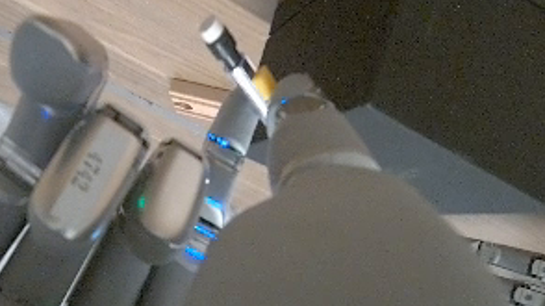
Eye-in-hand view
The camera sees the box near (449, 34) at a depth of 162 mm.
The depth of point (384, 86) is 146 mm.
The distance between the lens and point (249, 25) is 255 mm.
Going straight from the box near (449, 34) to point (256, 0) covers 105 mm.
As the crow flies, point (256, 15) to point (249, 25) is 10 mm.
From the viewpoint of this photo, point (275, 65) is 206 mm away.
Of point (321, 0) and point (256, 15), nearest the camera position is point (321, 0).
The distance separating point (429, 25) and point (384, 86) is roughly 26 mm.
